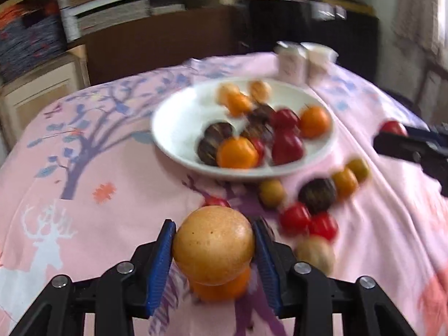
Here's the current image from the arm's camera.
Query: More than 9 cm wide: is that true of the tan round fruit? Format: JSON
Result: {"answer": false}
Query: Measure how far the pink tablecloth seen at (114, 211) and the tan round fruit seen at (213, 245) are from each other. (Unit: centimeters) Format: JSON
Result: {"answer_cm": 17.1}
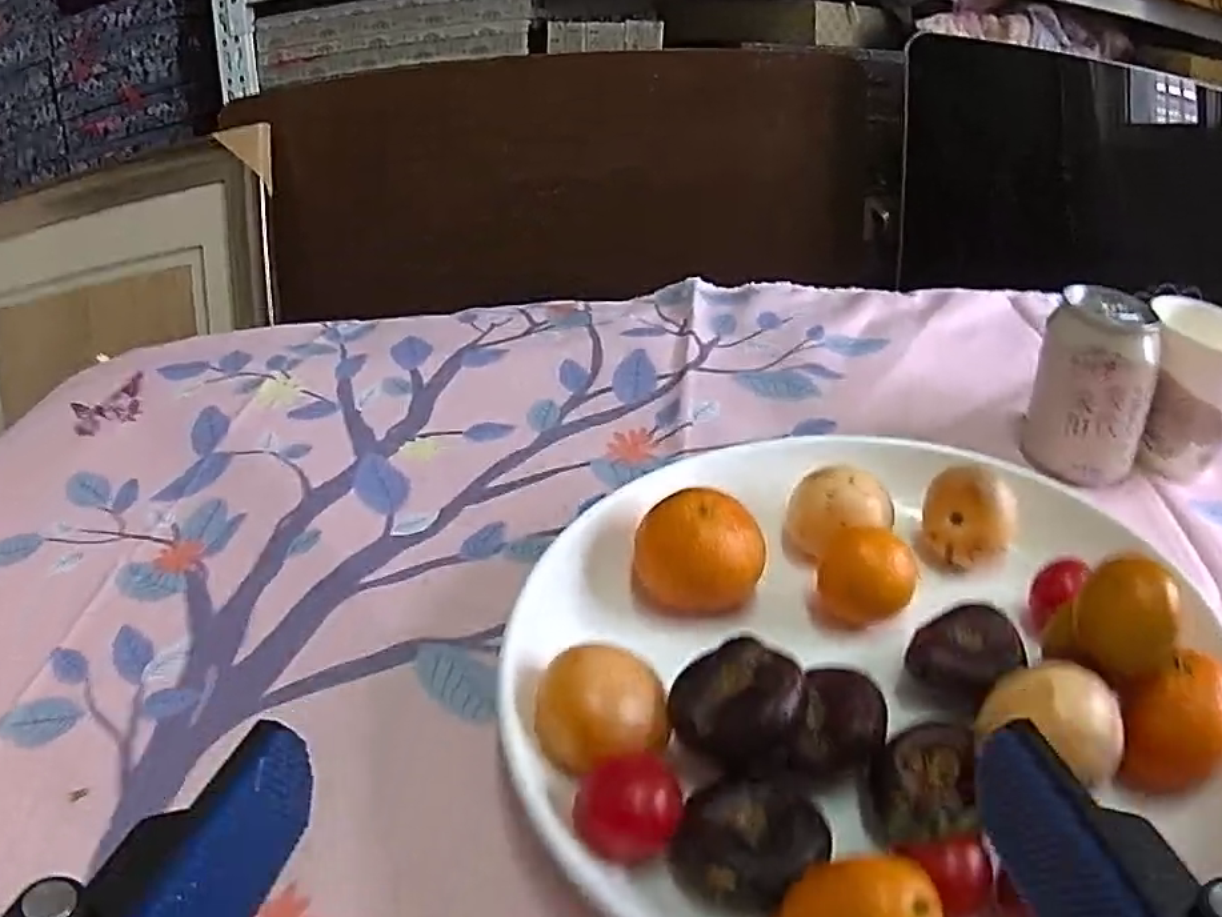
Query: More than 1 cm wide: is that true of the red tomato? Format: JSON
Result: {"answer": true}
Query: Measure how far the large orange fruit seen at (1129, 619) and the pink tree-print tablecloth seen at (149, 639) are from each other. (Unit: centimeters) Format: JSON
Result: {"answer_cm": 36.0}
